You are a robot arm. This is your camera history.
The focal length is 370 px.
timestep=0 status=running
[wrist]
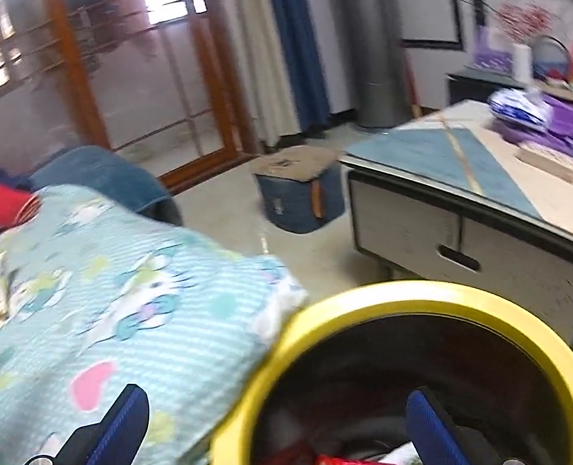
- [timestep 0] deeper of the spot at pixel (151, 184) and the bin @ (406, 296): spot at pixel (151, 184)
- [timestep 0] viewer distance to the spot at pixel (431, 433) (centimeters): 8
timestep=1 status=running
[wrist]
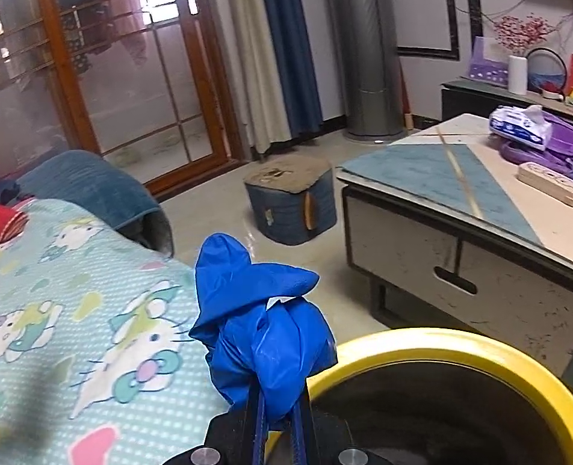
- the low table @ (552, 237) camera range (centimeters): 51
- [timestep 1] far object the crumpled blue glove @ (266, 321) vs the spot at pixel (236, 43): spot at pixel (236, 43)
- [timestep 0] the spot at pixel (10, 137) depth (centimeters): 148
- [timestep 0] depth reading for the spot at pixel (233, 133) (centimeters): 229
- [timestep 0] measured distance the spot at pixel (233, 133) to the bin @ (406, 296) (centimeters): 215
